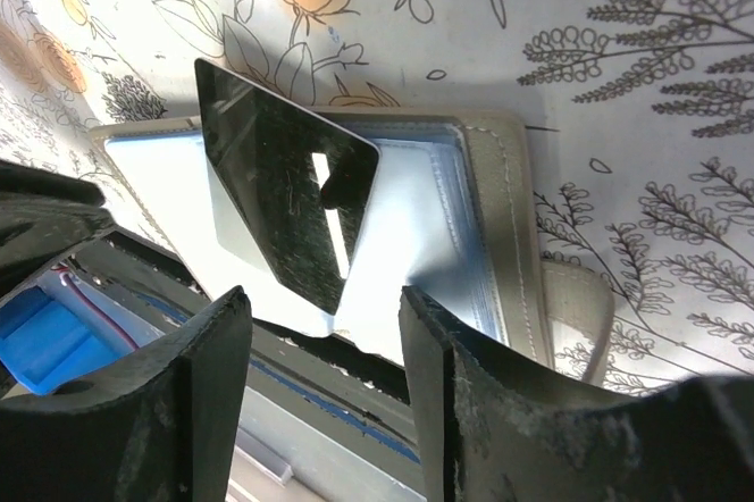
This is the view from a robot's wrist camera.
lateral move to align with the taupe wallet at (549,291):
56 mm to the right
